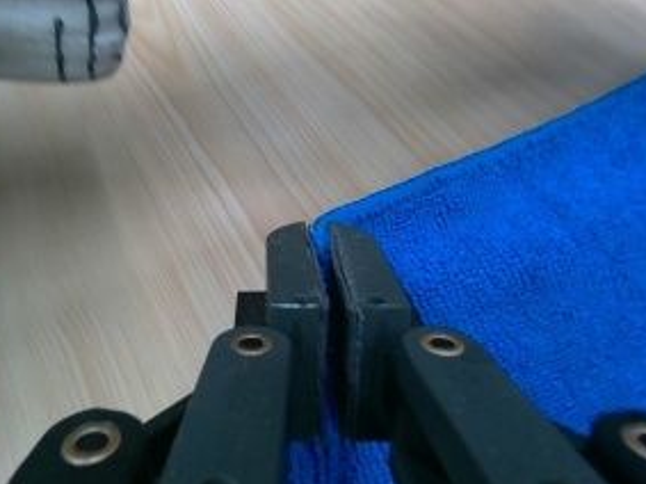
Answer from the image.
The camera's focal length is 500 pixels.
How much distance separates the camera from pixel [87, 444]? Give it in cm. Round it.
5
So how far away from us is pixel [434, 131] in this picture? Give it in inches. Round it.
8
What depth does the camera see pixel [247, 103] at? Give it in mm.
201
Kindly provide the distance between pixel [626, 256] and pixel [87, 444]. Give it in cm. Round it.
14
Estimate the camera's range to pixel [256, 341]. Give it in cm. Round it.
7
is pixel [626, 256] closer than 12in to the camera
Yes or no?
yes
